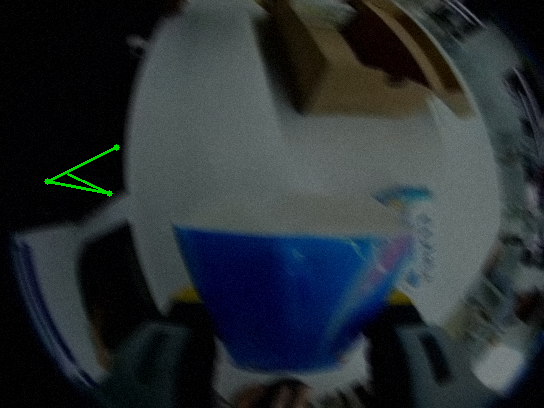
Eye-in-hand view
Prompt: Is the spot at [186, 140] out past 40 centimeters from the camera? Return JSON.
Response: {"result": false}

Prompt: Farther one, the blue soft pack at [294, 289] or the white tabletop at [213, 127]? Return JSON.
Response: {"result": "white tabletop"}

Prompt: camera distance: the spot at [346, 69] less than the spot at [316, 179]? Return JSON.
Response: {"result": true}

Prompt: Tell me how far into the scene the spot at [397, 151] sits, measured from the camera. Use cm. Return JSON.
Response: {"result_cm": 20.7}

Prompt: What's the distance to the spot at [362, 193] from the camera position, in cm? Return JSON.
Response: {"result_cm": 19.6}

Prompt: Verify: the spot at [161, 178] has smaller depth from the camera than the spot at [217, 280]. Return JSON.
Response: {"result": false}

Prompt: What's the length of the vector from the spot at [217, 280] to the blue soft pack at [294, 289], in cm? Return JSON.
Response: {"result_cm": 2.8}

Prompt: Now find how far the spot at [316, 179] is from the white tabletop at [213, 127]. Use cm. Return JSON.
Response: {"result_cm": 12.9}

